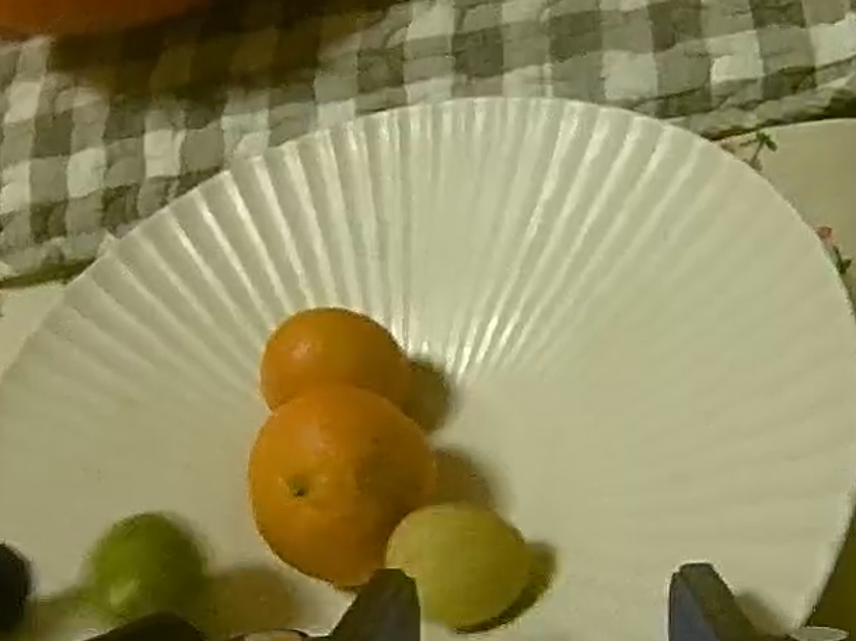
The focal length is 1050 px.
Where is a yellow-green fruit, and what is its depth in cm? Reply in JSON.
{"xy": [470, 564], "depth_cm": 20.0}
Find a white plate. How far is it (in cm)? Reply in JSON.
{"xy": [640, 337], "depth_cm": 24.0}
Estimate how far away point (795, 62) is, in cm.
28.2
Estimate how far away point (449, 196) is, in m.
0.276
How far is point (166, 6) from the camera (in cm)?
30.6
